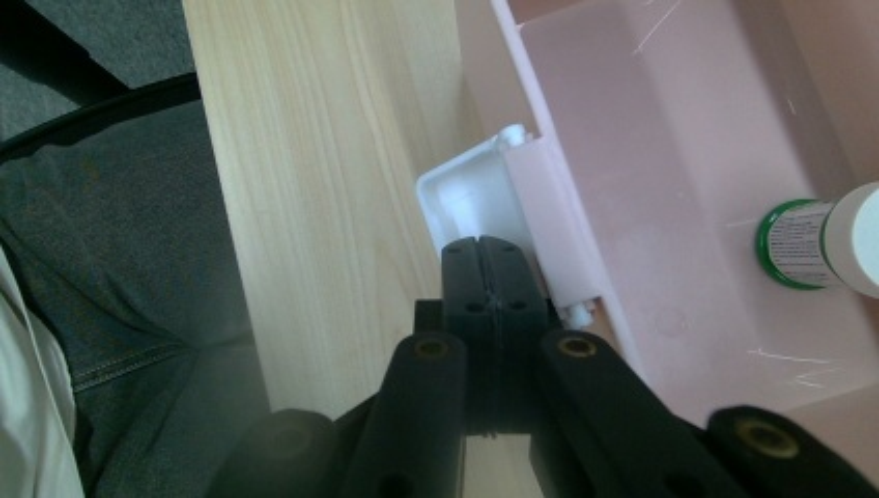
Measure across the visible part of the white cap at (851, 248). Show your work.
Actual size ≈ 3.2 cm
Opposite edges: (851, 194), (851, 287)
Apparent size = 287 − 194 = 93 px
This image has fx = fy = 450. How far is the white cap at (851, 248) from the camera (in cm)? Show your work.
Distance from the camera = focal length × actual size ÷ apparent size = 450 × 3.2 ÷ 93 = 15.5 cm
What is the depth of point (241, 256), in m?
0.225
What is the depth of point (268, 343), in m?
0.221
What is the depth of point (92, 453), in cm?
29.3
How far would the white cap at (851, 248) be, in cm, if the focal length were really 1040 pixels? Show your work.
Distance from the camera = focal length × actual size ÷ apparent size = 1040 × 3.2 ÷ 93 = 35.8 cm
